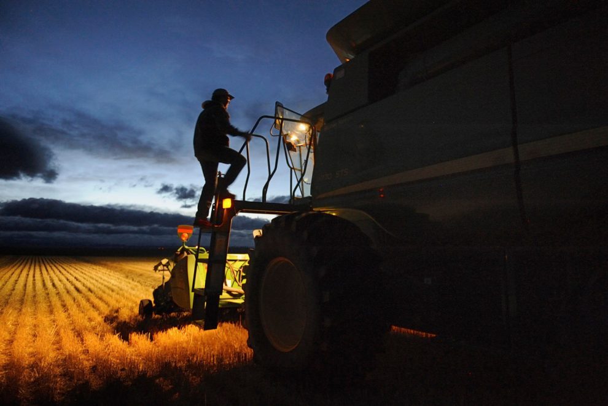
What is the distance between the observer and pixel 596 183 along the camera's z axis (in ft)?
5.80

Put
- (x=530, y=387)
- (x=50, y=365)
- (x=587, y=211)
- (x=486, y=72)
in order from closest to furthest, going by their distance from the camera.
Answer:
(x=587, y=211)
(x=486, y=72)
(x=530, y=387)
(x=50, y=365)

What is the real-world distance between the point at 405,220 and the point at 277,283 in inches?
49.3

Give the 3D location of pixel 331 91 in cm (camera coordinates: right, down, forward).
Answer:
(27, -111, 363)

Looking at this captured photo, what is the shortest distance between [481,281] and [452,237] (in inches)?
12.6

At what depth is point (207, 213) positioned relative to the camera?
15.6ft

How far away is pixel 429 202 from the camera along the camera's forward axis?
2.51 m

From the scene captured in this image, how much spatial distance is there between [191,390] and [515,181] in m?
2.78

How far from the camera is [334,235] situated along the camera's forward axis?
2715mm

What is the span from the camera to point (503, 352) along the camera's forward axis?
6.87 feet

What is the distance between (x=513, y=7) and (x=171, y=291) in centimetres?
537

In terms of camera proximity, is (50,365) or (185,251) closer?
(50,365)

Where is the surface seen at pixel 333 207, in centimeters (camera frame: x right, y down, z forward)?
(27, 4, 337)

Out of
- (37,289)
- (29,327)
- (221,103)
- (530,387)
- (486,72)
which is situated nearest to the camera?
(486,72)

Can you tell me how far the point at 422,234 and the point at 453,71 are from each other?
1143mm

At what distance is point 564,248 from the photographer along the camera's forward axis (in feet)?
6.64

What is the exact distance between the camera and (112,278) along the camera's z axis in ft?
58.4

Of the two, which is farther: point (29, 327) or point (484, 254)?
point (29, 327)

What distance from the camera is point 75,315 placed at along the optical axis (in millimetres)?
6922

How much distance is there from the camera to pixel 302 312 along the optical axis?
2.89 m

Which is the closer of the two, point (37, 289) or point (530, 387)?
point (530, 387)

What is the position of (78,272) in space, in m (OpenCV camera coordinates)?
(-14.23, 4.39, 23.06)

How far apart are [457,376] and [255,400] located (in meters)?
1.77
